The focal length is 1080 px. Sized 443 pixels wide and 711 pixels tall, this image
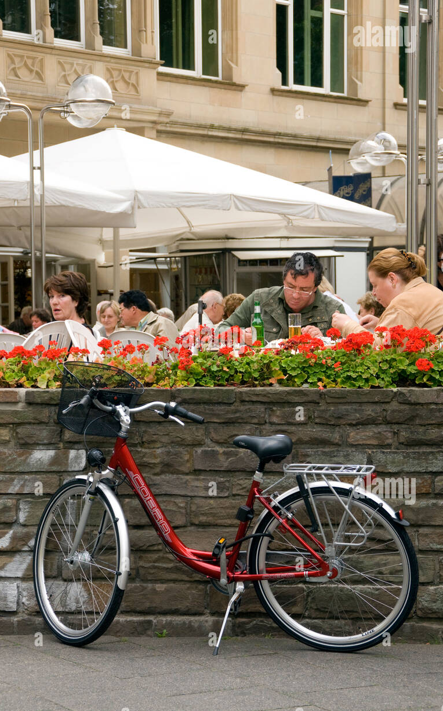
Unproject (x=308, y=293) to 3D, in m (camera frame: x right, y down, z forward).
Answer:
(0.54, -0.39, 6.81)

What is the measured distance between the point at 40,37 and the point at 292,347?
14720 mm

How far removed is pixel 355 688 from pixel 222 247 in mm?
12079

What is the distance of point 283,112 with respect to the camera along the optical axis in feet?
77.2

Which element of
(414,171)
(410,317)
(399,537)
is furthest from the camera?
(414,171)

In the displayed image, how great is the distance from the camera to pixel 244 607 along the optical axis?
511 cm

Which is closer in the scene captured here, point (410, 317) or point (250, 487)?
point (250, 487)

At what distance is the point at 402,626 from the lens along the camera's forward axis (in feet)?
16.4

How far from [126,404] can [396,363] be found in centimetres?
129

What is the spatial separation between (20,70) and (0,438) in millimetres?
13949

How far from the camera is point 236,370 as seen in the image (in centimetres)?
521

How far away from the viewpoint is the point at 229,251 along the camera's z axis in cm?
1685

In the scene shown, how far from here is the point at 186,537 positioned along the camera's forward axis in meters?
5.09

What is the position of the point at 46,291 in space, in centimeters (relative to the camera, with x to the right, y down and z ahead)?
(-130, -48, 806)

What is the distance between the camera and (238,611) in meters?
4.96

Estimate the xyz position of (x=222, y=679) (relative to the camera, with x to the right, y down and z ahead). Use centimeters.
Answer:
(1, 132, 440)

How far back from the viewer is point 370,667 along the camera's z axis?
4567mm

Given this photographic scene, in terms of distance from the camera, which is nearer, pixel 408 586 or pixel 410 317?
pixel 408 586

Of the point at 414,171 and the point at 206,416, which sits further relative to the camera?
the point at 414,171

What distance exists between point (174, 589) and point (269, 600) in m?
0.50

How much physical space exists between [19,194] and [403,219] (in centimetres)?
925

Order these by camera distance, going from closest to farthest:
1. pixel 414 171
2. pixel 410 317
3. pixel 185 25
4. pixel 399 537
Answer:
1. pixel 399 537
2. pixel 410 317
3. pixel 414 171
4. pixel 185 25

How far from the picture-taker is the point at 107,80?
19.3m
